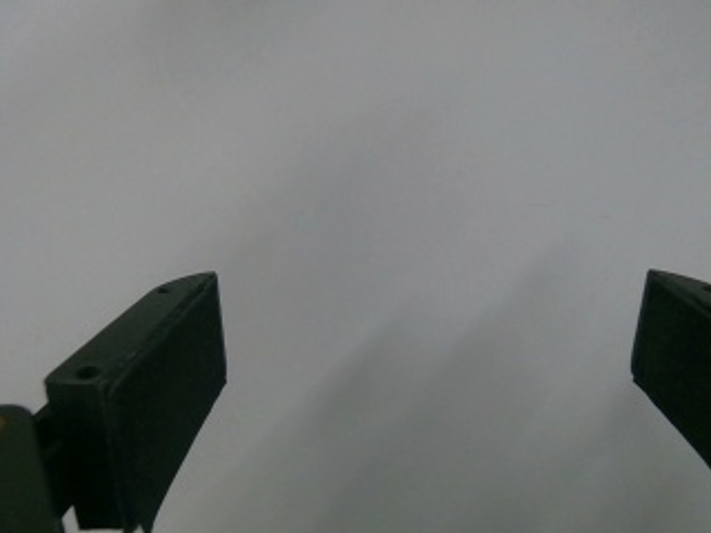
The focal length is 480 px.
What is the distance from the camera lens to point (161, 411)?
0.247 feet

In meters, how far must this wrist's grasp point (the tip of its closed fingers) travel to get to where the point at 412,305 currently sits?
0.03

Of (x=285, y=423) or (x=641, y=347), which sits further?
(x=285, y=423)

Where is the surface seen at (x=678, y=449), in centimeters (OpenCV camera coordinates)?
(7.7, 4.4, 11.1)

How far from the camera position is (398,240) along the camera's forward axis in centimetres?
15.2

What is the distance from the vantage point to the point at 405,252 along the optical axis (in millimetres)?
150

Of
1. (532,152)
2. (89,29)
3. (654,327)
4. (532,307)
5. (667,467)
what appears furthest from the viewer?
(89,29)

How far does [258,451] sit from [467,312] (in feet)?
0.23

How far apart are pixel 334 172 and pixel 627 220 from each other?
0.10m

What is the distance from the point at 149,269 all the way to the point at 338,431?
89 millimetres

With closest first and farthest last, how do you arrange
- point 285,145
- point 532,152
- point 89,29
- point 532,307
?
point 532,307 → point 532,152 → point 285,145 → point 89,29

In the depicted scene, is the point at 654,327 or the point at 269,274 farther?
the point at 269,274

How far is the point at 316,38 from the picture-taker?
20.0 centimetres

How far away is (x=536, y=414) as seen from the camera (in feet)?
0.40

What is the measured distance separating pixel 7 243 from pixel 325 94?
0.14m

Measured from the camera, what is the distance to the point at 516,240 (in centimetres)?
14.3

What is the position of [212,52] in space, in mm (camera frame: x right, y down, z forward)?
(-62, -93, 212)

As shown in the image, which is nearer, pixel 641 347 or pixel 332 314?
pixel 641 347

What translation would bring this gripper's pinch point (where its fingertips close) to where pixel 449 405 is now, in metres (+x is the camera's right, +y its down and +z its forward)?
(0.011, 0.030, 0.015)

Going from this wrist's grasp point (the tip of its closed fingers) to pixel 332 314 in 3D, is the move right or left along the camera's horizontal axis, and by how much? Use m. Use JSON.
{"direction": "left", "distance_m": 0.021}

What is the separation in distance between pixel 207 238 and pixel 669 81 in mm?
164

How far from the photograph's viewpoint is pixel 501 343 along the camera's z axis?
0.13 meters

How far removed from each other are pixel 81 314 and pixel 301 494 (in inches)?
3.96

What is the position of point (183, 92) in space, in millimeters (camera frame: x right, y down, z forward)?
(-72, -73, 205)

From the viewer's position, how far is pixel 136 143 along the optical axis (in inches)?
7.84

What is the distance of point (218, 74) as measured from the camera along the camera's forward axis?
8.06 inches

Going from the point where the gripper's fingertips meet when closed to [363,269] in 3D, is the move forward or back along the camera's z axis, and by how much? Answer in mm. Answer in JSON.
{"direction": "forward", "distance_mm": 38}
